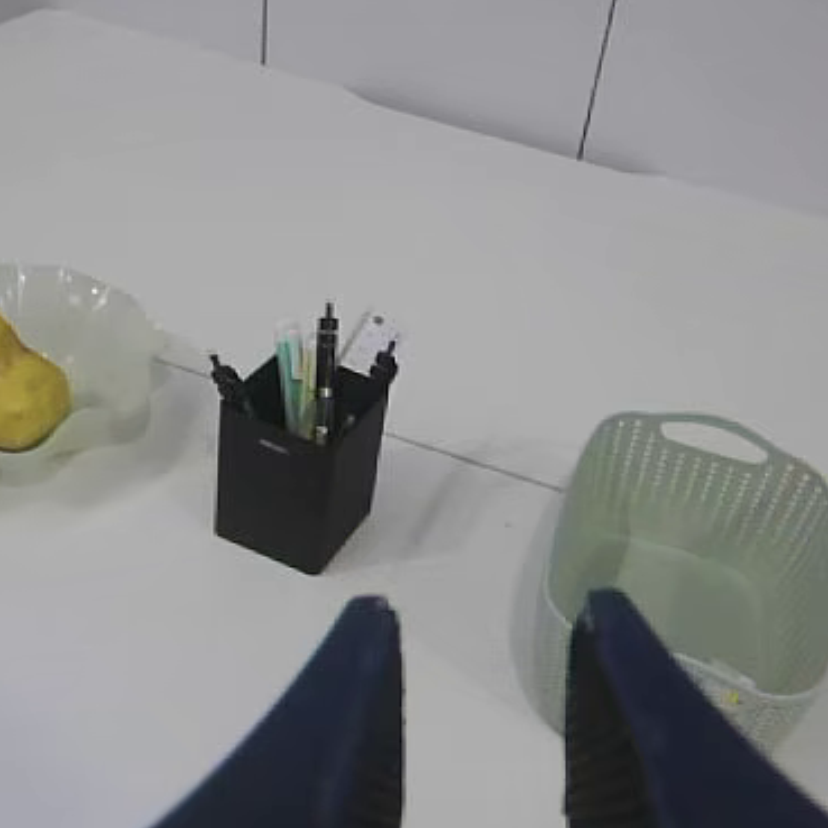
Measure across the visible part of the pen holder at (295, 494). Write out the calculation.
Physical size: about 9.7 cm
Edge pixels: (218, 456), (375, 478)
Apparent size = sqrt((375 - 218)^2 + (478 - 456)^2) = 159 px
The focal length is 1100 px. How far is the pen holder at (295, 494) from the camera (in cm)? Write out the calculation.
Depth = focal length * physical size / apparent size = 1100 * 9.7 / 159 = 67.1 cm
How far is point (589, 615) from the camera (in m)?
0.110
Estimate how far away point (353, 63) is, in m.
1.293
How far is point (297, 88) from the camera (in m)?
1.289
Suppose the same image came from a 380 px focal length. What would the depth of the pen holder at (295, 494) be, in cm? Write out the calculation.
Depth = focal length * physical size / apparent size = 380 * 9.7 / 159 = 23.2 cm
